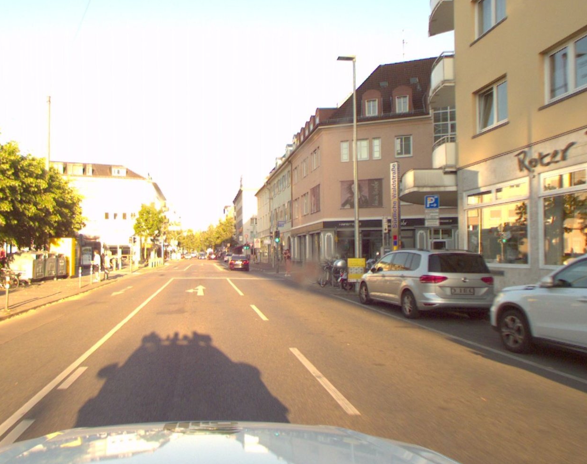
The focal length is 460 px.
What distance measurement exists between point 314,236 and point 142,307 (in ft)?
99.6

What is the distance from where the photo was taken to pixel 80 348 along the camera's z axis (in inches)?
264

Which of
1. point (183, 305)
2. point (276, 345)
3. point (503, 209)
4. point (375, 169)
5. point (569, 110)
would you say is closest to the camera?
point (276, 345)

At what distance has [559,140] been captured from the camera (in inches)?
542

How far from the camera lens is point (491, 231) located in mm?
18146

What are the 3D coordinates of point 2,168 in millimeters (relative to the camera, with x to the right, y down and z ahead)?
(-13223, -2890, 18551)

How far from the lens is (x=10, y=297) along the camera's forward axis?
46.3ft

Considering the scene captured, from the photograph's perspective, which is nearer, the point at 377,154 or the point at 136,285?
the point at 136,285

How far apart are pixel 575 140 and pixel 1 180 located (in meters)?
19.8

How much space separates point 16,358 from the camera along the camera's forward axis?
19.9 ft

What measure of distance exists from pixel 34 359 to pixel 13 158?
17572 mm

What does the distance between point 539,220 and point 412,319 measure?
5740 mm

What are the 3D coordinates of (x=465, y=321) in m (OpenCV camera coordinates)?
(3.57, 1.95, 11.02)

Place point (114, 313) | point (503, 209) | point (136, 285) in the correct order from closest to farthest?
point (114, 313), point (503, 209), point (136, 285)

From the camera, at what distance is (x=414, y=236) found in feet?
118

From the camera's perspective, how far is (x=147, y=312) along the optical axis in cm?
1094

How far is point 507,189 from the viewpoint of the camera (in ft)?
60.0

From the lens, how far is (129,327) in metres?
8.70

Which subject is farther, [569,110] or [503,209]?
[503,209]

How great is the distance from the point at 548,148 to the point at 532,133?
0.80 metres

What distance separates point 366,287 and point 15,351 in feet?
33.0

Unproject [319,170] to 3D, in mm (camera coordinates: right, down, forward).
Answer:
(1620, -4786, 38003)

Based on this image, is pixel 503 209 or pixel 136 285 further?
pixel 136 285
